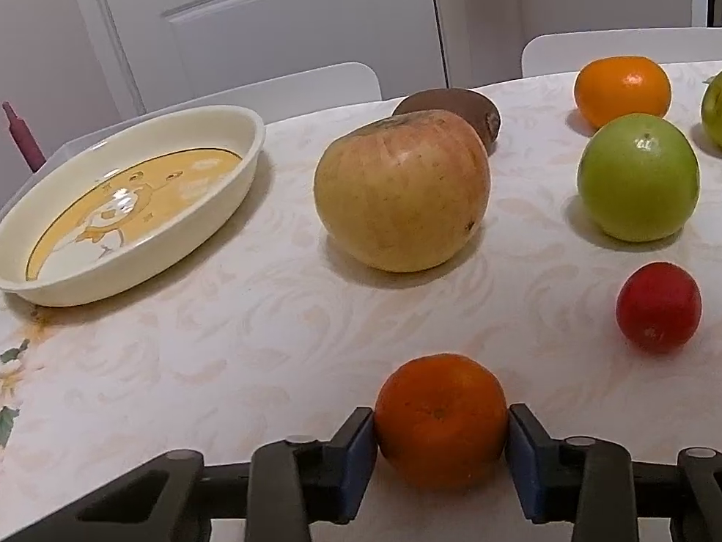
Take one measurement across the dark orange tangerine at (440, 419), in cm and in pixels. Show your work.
Actual size ~ 3.8 cm
Endpoints: (440, 353), (440, 491)
Size in the image = 491 - 353 = 138 px
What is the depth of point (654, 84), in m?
0.282
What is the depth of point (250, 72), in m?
1.170
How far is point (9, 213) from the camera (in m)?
0.287
